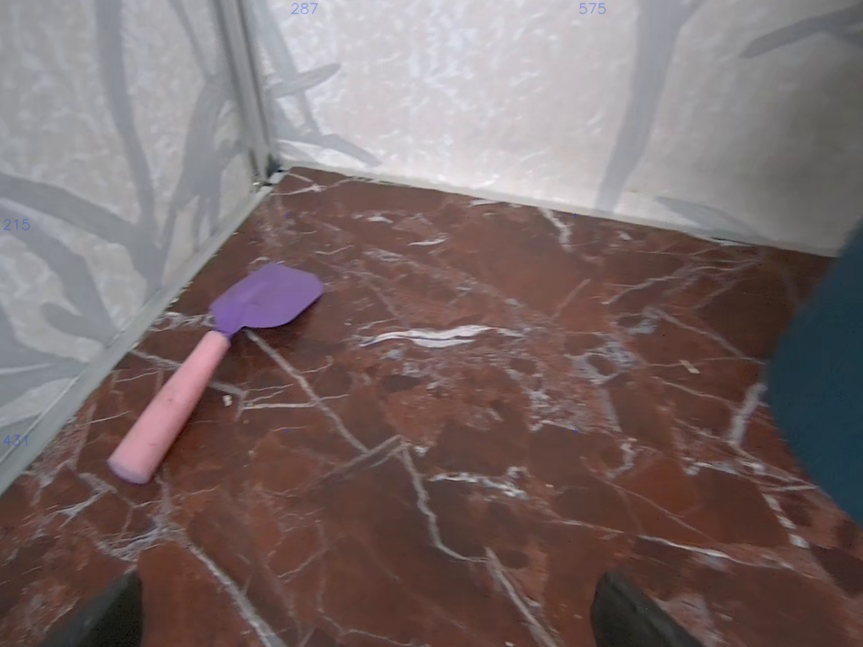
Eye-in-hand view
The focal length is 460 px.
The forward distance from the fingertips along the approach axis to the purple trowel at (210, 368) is 21.0 centimetres.
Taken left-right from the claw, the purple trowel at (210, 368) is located 10.2 centimetres to the left.
